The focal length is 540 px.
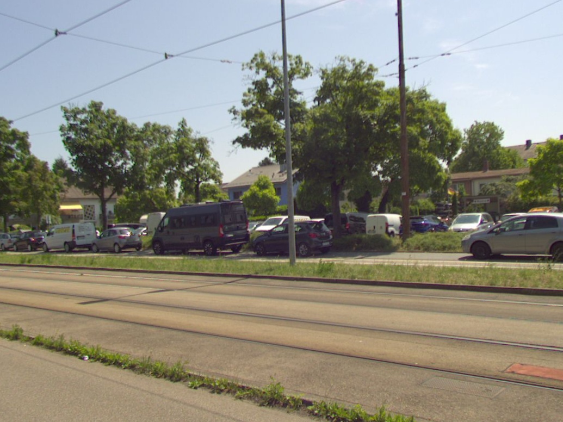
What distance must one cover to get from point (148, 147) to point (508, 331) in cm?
3299

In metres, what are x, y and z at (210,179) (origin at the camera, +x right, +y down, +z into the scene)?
(-4.46, -1.89, 33.99)

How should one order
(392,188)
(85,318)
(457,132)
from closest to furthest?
1. (85,318)
2. (392,188)
3. (457,132)

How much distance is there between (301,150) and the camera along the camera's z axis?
84.2 feet

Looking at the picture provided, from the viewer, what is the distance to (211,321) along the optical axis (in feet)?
30.1

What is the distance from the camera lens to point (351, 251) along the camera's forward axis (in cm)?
2442

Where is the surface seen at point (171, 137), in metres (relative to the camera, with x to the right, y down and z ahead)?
(-6.27, -4.07, 31.07)

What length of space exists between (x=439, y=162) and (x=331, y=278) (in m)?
39.1

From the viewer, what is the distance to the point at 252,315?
9608 mm

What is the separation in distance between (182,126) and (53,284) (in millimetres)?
15898

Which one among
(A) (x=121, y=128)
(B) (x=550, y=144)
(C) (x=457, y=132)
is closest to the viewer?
(A) (x=121, y=128)

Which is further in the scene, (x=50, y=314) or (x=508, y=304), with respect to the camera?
(x=50, y=314)

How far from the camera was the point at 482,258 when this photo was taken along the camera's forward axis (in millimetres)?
18391

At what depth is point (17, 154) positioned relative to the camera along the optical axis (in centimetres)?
5417

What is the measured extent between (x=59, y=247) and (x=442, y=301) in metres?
31.6

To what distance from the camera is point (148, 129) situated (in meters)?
36.8

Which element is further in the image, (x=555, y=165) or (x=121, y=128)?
(x=555, y=165)

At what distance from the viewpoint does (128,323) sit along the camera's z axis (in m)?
9.36

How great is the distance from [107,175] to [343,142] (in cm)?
1971

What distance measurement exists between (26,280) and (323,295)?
13141 millimetres

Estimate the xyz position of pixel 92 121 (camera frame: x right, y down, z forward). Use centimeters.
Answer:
(-1301, -598, 3725)

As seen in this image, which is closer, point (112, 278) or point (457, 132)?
point (112, 278)

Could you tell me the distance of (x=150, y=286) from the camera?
15.4 metres
